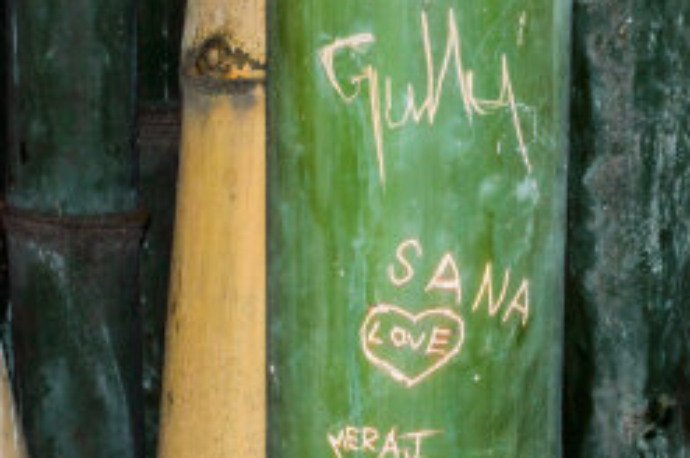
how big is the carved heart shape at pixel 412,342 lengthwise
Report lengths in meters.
It measures roughly 0.043m.

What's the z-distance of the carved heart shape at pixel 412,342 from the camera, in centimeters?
It's roughly 127.0cm from the lens.

